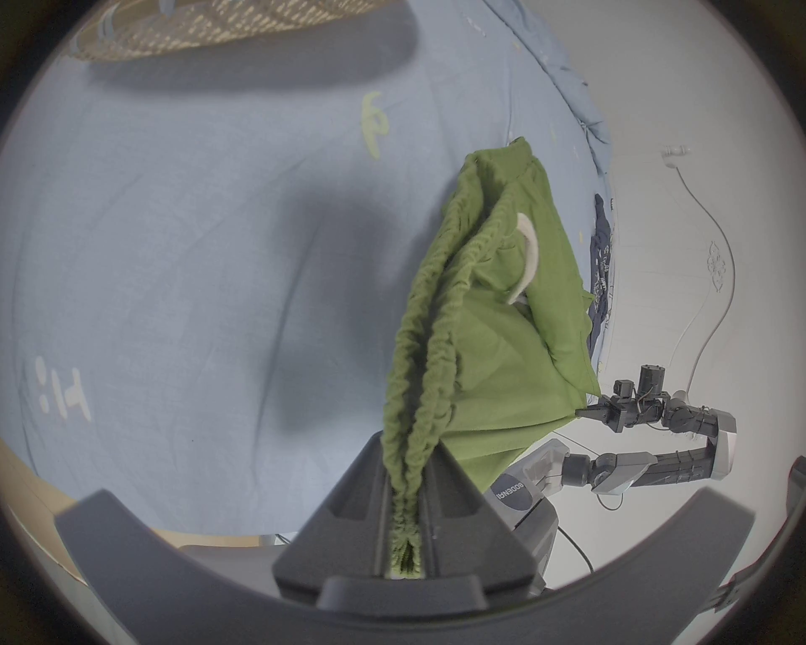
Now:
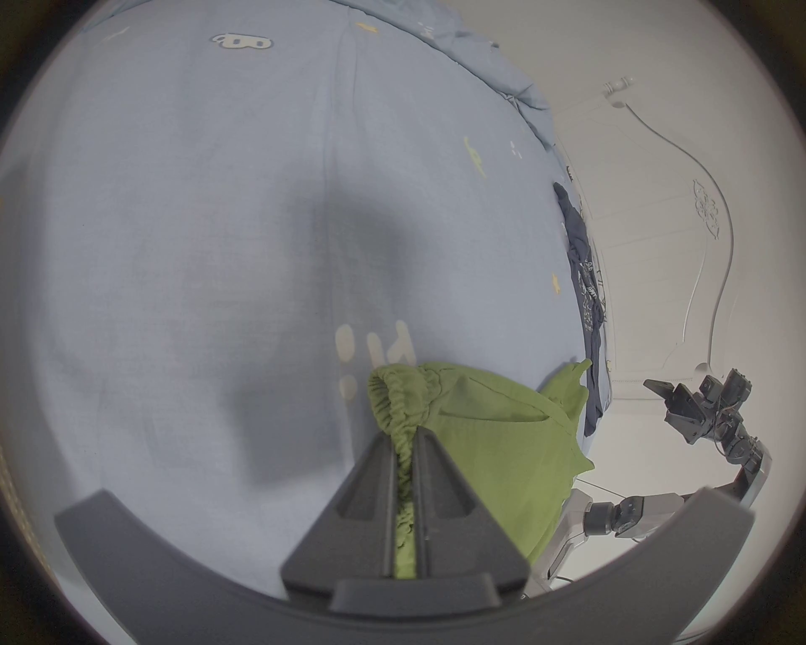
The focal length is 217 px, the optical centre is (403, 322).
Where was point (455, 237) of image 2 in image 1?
[541, 153]
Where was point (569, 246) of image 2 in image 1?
[594, 235]
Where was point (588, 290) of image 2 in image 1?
[601, 280]
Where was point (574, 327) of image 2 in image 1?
[586, 279]
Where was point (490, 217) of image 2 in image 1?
[555, 163]
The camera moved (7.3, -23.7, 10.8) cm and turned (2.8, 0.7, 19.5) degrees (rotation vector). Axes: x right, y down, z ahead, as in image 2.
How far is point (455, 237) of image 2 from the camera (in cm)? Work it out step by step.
In image 1: (541, 153)
Lens distortion: too large to triangulate
Estimated depth ≈ 15.1 cm
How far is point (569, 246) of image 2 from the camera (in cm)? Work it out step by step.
In image 1: (594, 235)
Lens distortion: too large to triangulate
Estimated depth ≈ 40.8 cm
